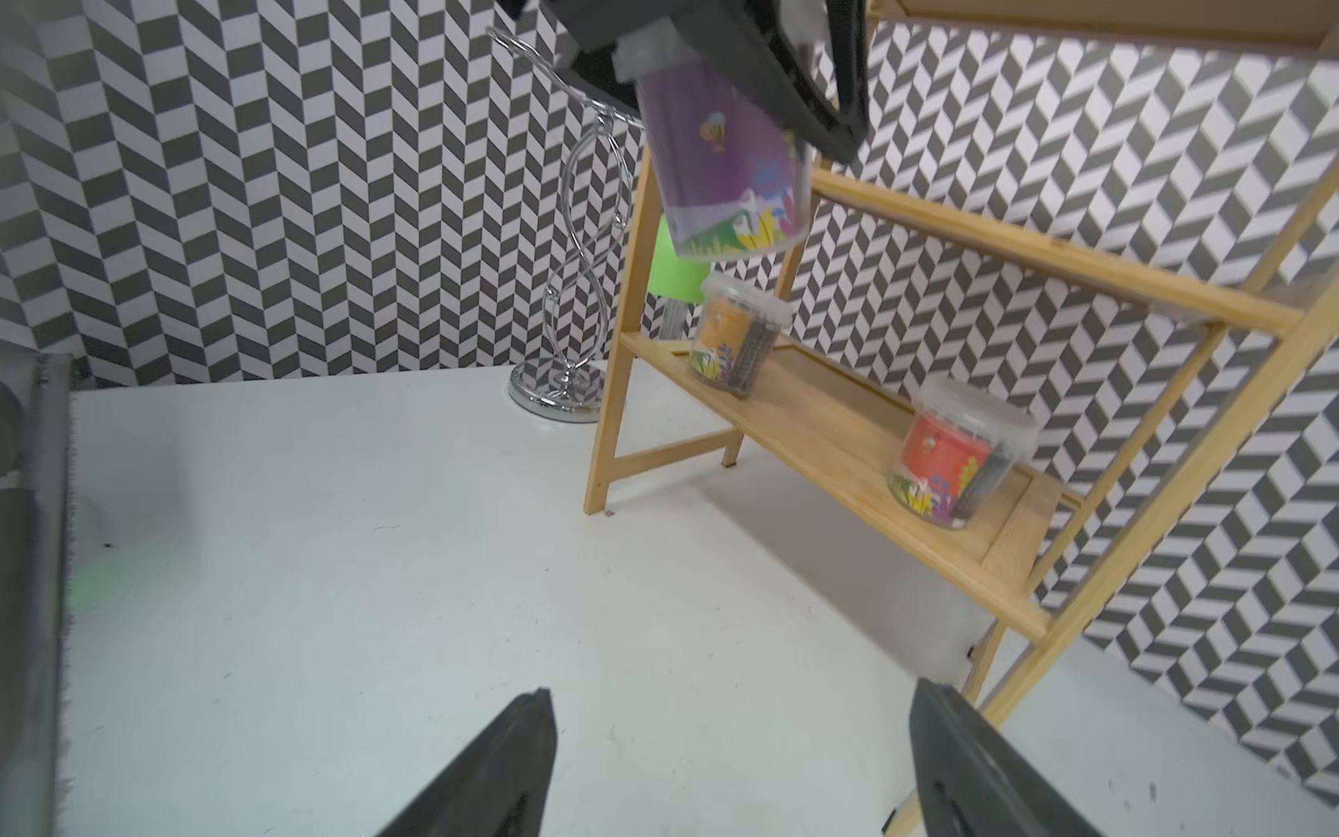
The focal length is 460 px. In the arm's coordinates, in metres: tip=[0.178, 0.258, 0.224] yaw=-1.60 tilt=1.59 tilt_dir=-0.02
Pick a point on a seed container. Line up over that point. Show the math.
Seed container: at (725, 166)
Where the gripper would land: below the image
Gap right in the image: about -0.022 m
Gap up in the image: about 0.105 m
Image right, in the arm's axes = (cos(yaw), sin(yaw)) = (cos(-1.60), sin(-1.60)) = (-0.029, -1.000)
Image up, in the arm's axes = (-sin(yaw), cos(yaw)) = (1.000, -0.029)
Move = gap right * image right + gap up * image up = -0.022 * (-0.029, -1.000) + 0.105 * (1.000, -0.029) = (0.106, 0.019) m
New position = tip + move = (0.178, 0.258) + (0.106, 0.019) = (0.284, 0.277) m
Distance to move = sqrt(0.106^2 + 0.019^2) = 0.108 m
Lined up before the move (within 0.02 m)? 0.108 >= 0.02, so no
